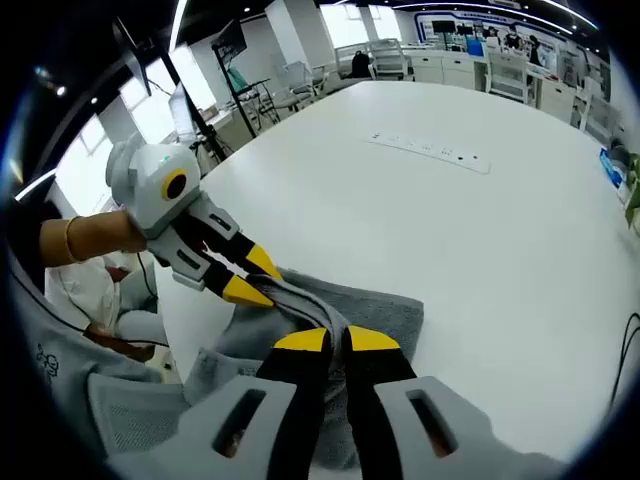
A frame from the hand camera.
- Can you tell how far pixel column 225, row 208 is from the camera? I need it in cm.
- 43.7 cm
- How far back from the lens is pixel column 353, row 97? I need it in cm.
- 72.6 cm
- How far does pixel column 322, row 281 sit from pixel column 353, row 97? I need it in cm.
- 78.3 cm
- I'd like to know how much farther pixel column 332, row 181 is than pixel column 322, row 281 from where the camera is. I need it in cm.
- 14.1 cm
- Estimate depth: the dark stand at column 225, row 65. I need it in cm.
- 124.8 cm
